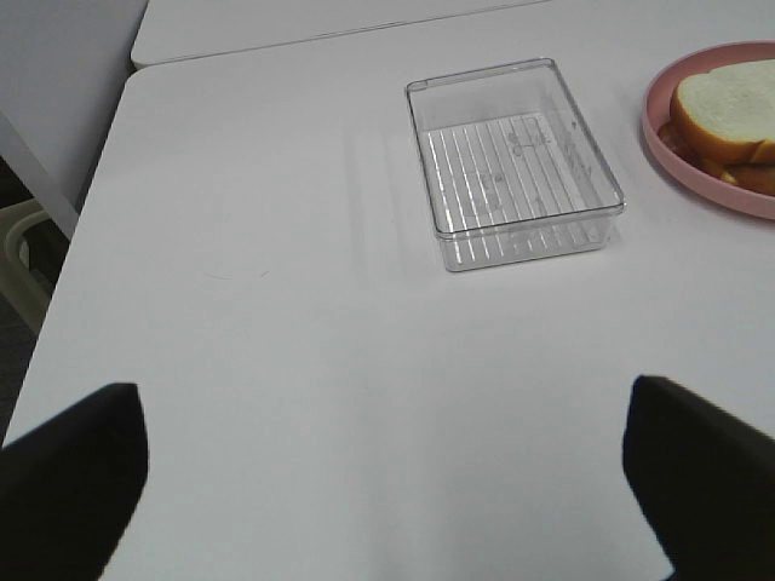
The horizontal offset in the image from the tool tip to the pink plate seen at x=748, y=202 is 26.6 cm right.
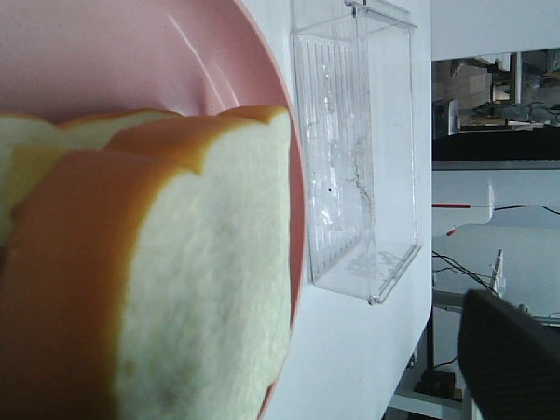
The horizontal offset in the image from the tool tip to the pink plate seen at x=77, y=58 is 7.1 cm left.
